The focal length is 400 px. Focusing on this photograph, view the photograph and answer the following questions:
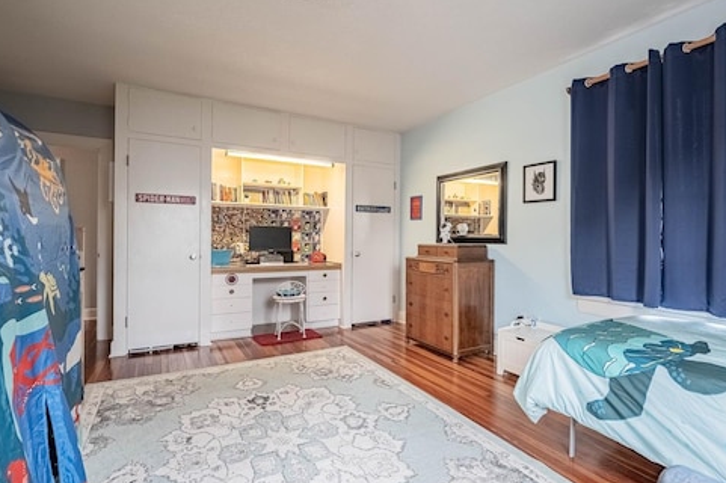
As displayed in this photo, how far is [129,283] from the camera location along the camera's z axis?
13.8 feet

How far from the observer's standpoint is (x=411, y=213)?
5.39 meters

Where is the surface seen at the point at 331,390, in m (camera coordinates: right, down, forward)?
(-0.22, 1.14, 3.09)

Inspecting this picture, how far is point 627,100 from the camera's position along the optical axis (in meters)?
2.65

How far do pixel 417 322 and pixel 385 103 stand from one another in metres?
2.43

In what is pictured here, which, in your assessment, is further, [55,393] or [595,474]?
[595,474]

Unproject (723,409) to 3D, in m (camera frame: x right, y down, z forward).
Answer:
(1.35, 0.63, 1.36)

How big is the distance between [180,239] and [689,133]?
452cm

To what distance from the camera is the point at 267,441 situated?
2348 mm

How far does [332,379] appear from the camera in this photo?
10.9ft

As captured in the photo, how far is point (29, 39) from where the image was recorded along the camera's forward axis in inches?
129

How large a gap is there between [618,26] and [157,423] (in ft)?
13.3

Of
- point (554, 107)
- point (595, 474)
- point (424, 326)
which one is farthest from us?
point (424, 326)

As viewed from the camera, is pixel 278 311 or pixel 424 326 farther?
pixel 278 311

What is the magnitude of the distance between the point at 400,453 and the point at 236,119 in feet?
12.7

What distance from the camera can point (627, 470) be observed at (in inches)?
75.8

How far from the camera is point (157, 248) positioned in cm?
433

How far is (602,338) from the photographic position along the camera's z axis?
1.99 meters

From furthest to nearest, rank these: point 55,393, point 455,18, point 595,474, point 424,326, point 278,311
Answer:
point 278,311 → point 424,326 → point 455,18 → point 595,474 → point 55,393

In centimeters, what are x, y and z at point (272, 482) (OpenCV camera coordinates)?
(-42, 116, 197)

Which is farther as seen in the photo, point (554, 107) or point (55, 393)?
point (554, 107)

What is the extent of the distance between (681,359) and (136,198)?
4.59 metres

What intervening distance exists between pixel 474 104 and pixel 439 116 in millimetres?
615
